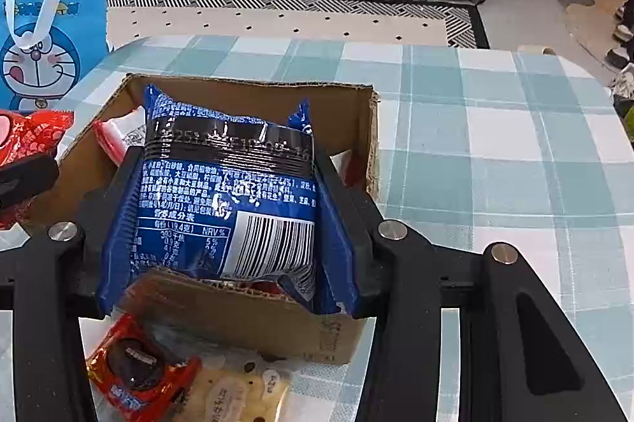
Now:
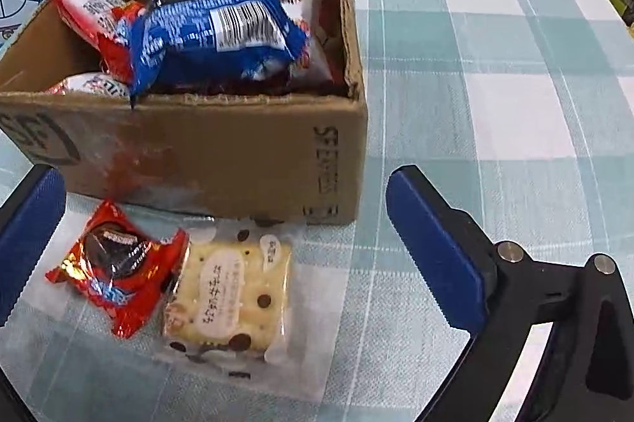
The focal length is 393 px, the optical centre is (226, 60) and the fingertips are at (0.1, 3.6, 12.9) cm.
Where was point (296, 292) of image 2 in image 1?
[287, 417]
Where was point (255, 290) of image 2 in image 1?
[252, 412]
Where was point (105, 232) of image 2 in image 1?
[128, 348]
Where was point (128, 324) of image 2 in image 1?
out of view
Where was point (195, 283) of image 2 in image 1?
[202, 401]
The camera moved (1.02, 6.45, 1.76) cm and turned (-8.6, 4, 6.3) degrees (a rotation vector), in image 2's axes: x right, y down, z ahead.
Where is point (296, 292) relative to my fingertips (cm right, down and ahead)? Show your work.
Match in image 1: (287, 417)
Lens distortion: too large to triangulate
Estimated depth ≈ 18.5 cm
Right of the camera ≈ 3.8 cm
Down from the camera ≈ 12.7 cm
Offset = (right, down, depth) − fingertips = (3.8, 12.7, 18.5) − (0.1, 3.6, 12.9) = (3.7, 9.1, 5.6) cm
Between the fingers? no
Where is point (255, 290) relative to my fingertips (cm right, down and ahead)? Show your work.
Match in image 1: (252, 412)
Lens distortion: too large to triangulate
Estimated depth ≈ 17.7 cm
Right of the camera ≈ 1.5 cm
Down from the camera ≈ 11.9 cm
Offset = (right, down, depth) − fingertips = (1.5, 11.9, 17.7) − (0.1, 3.6, 12.9) = (1.4, 8.3, 4.8) cm
Between the fingers? no
